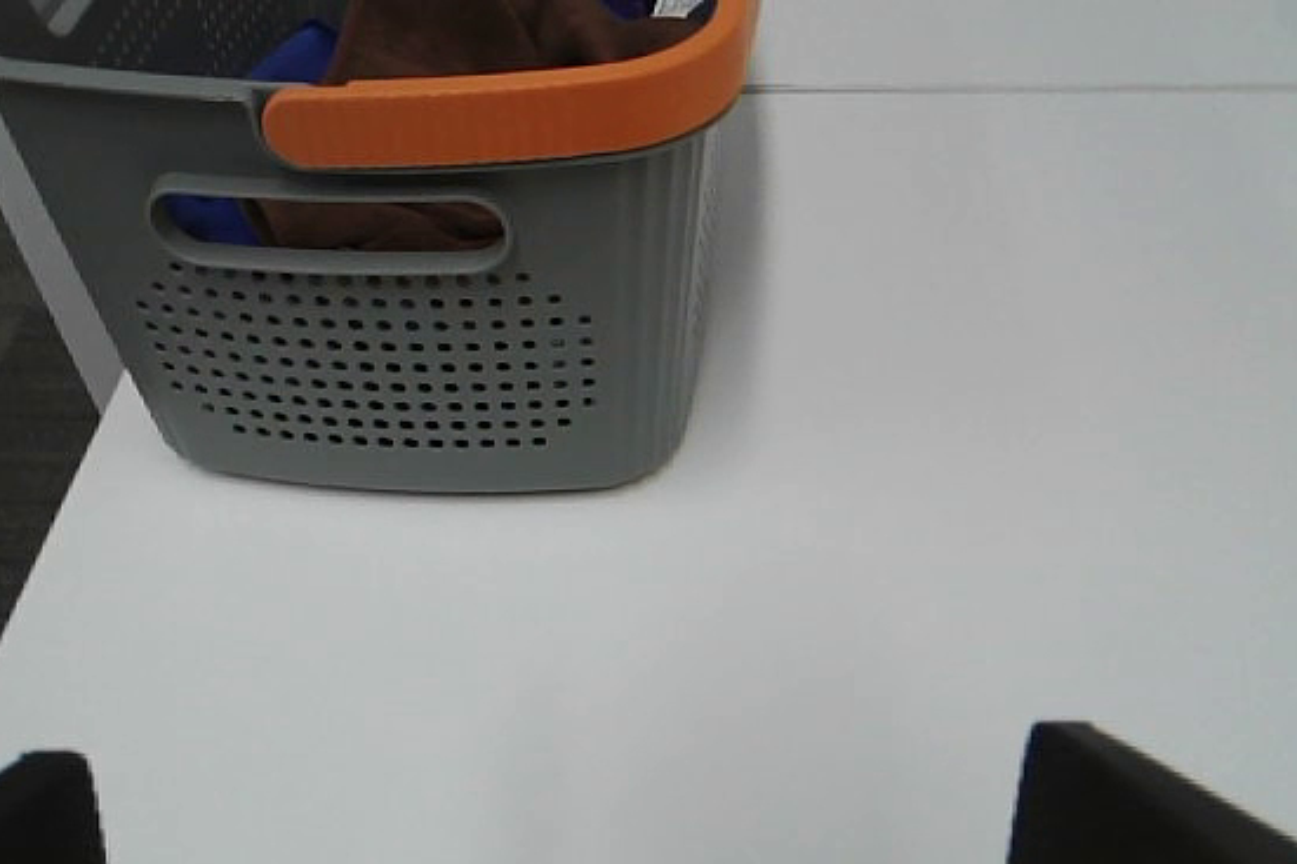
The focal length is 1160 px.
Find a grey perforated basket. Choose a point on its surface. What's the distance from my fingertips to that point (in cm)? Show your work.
Where the fingertips would meet: pixel (548, 818), depth ≈ 12.1 cm
Grey perforated basket: pixel (530, 363), depth ≈ 43.1 cm
Ahead = object depth - fingertip depth = 43.1 - 12.1 = 31.0 cm
Right of the fingertips ≈ -0.7 cm
Down from the fingertips ≈ -8.7 cm
Straight-line distance = √(ahead² + right² + down²) = √(31.0² + (-0.7)² + (-8.7)²) = 32.2 cm
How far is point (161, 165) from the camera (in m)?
0.371
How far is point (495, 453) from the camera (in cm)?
46.4
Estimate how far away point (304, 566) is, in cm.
47.4
